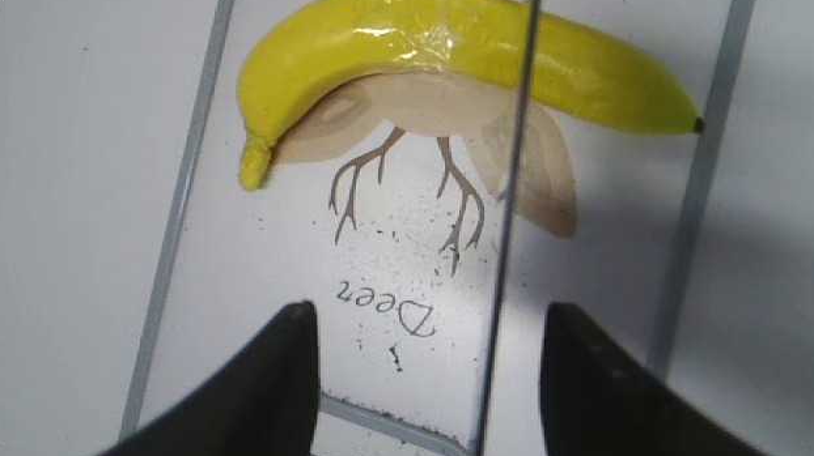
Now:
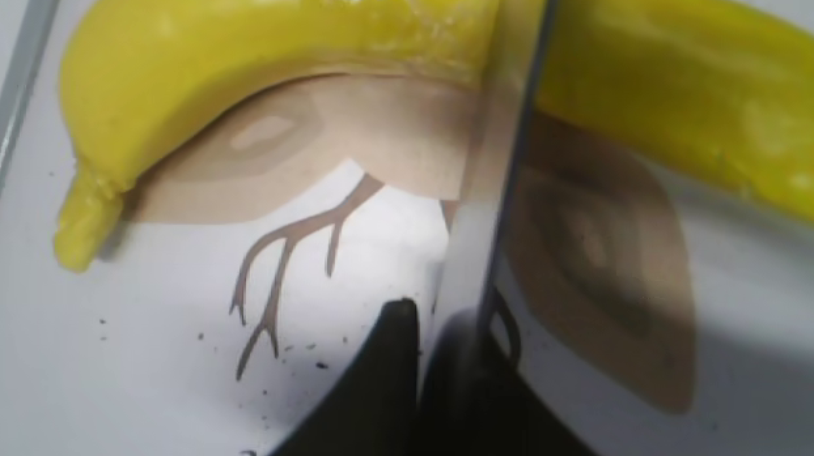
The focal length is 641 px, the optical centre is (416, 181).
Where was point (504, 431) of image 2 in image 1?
on the gripper
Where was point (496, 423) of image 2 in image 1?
on the gripper
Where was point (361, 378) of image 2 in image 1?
on the gripper
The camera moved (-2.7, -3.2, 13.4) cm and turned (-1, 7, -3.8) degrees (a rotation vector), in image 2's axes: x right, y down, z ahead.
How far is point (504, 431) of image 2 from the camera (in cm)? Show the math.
Match in image 1: it moves with the camera, so can't triangulate
Estimated depth: about 7.7 cm
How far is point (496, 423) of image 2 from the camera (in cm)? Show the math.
Match in image 1: it moves with the camera, so can't triangulate
Estimated depth: about 7.9 cm
